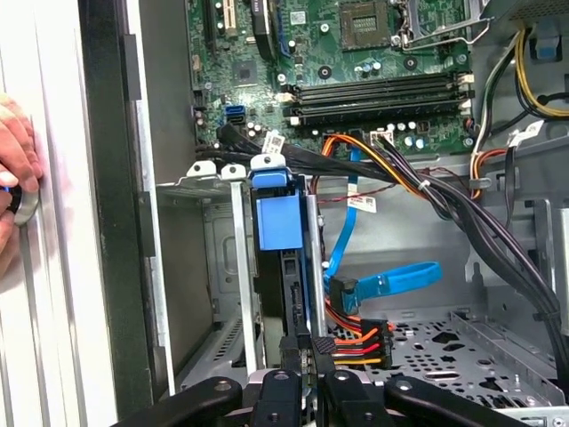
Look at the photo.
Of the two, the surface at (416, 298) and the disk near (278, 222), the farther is the surface at (416, 298).
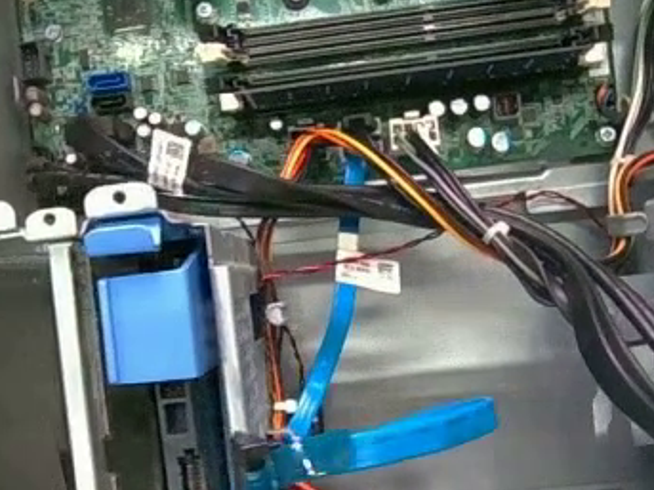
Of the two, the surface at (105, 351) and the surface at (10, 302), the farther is the surface at (10, 302).
